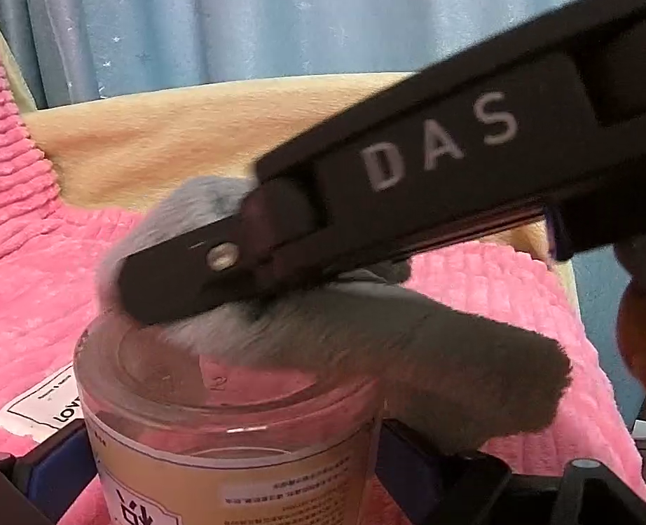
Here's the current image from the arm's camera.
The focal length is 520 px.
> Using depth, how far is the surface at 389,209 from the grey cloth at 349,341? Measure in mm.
38
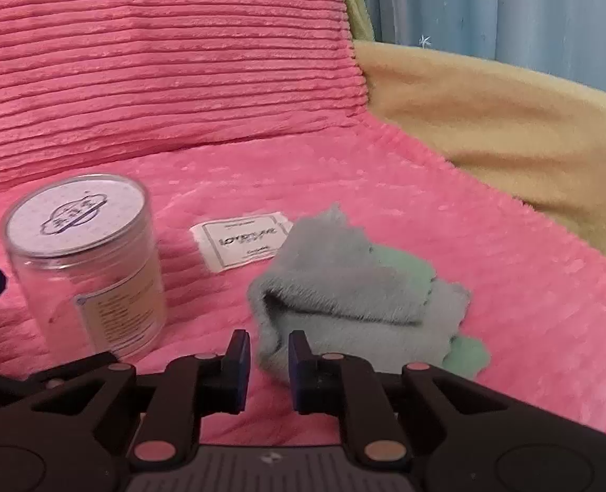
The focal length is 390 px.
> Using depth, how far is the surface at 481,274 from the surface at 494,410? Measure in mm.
241
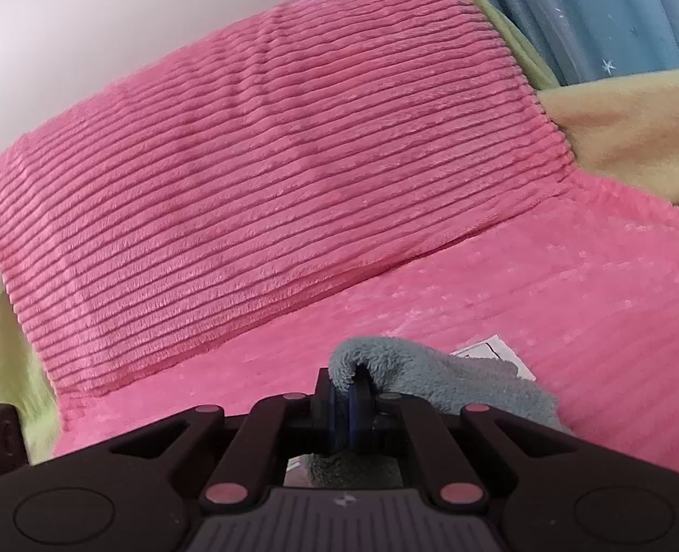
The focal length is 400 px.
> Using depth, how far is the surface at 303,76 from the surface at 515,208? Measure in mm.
341
